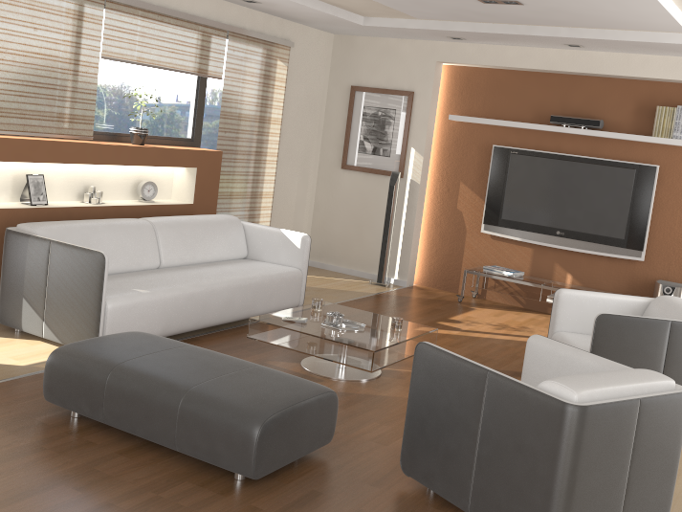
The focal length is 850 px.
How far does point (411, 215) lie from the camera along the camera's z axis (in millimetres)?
8663

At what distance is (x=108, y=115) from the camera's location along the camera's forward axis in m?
6.81

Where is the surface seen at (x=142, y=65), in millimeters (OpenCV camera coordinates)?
(-1562, -1496, 6645)

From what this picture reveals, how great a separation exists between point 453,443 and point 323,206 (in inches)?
229

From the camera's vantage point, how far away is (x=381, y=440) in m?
4.34

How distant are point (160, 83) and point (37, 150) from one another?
1662mm

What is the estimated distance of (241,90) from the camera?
7.78 metres

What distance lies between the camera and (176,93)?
743 cm

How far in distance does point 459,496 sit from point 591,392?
0.75 meters

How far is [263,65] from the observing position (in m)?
7.99

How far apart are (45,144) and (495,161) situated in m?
4.33

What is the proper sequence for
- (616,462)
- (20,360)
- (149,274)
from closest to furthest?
(616,462) → (20,360) → (149,274)

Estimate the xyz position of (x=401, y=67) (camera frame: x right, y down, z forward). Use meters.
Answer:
(0.62, -1.93, 8.61)

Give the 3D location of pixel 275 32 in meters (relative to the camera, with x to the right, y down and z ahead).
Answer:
(-0.63, -2.15, 8.09)

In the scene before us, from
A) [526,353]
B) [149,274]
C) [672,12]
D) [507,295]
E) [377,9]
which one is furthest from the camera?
[507,295]

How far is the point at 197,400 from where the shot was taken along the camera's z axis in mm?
3689

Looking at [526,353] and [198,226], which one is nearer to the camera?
[526,353]

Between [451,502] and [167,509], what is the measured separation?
1161 mm

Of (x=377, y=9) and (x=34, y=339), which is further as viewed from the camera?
(x=377, y=9)

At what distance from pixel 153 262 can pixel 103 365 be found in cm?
221

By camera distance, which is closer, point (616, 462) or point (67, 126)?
point (616, 462)

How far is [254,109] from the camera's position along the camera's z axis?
8.00 m

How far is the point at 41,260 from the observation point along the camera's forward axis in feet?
17.1
